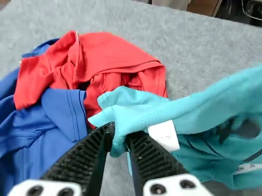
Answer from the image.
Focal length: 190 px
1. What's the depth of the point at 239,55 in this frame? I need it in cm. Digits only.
35.6
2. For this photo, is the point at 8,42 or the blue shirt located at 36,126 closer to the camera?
blue shirt located at 36,126
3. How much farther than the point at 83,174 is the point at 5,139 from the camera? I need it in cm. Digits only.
21.9
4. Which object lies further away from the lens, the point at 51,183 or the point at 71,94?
point at 71,94
